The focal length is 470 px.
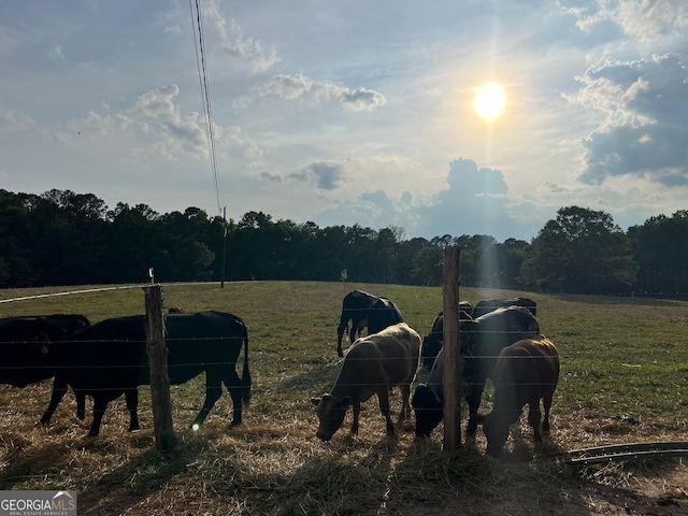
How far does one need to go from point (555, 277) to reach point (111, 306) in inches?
2557

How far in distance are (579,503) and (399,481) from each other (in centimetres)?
186

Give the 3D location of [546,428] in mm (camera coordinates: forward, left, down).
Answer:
(7113, -3066, 2578)

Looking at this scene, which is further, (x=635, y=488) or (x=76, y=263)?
(x=76, y=263)

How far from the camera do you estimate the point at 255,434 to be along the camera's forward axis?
674cm

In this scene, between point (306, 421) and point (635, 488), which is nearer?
point (635, 488)

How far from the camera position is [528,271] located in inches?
3004

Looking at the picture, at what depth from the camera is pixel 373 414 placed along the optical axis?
8008 millimetres

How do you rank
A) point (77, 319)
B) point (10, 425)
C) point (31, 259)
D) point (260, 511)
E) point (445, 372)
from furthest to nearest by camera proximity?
1. point (31, 259)
2. point (77, 319)
3. point (10, 425)
4. point (445, 372)
5. point (260, 511)

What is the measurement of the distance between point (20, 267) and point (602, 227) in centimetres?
8124

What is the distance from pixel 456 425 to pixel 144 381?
4592 millimetres

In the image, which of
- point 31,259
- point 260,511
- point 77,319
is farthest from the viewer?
point 31,259

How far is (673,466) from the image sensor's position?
5676 millimetres

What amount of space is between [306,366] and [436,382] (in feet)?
20.6

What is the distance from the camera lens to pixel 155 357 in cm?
585

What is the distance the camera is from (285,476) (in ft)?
17.1

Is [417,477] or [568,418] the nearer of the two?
[417,477]

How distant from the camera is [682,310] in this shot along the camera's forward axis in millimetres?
37594

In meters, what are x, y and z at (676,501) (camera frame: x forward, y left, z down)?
(4.89, -3.46, 2.53)

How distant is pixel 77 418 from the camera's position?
754 centimetres

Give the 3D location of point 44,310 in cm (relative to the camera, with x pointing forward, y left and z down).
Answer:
(2316, 1475, 257)

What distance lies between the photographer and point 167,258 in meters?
72.4

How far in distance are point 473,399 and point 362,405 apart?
2257mm
